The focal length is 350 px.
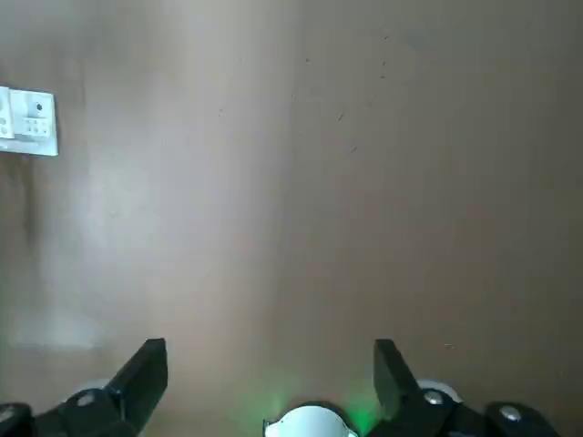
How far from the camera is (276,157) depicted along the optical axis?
0.579 m

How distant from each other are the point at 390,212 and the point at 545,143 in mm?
265

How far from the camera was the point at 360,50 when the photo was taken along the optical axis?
534 mm

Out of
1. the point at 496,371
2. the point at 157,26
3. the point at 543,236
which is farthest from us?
the point at 496,371

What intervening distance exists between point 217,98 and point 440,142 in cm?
36.3

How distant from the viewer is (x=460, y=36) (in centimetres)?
52.5

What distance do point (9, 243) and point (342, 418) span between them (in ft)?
2.333

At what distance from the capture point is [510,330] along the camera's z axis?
643 millimetres

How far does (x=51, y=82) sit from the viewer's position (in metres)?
0.560

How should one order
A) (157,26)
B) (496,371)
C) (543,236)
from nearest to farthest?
(157,26), (543,236), (496,371)

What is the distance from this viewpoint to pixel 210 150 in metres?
0.580

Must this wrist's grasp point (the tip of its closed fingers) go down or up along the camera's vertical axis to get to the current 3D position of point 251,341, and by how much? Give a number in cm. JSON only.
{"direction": "down", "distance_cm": 17.7}

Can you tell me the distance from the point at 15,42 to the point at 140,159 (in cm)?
25.3

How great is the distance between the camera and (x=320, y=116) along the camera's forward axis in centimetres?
56.1

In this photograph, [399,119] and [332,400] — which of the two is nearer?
[399,119]

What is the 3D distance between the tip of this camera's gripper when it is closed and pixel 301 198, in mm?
449

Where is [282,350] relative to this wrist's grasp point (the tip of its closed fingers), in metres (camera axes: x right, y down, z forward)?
(-0.010, 0.195, 0.515)

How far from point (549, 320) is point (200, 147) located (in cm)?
69.0

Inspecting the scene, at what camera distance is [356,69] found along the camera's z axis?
1.776ft

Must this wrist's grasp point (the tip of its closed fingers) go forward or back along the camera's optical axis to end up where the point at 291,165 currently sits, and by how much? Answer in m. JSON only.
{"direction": "forward", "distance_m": 0.426}

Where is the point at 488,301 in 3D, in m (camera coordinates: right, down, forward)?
(0.353, 0.147, 0.631)

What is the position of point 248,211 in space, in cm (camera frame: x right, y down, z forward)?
(-7.6, -1.4, 60.4)

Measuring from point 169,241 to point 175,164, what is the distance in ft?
0.451

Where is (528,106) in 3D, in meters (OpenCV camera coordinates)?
(0.368, -0.177, 0.546)

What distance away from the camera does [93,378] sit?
0.700m

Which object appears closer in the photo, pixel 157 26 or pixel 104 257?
pixel 157 26

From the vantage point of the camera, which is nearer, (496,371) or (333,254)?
(333,254)
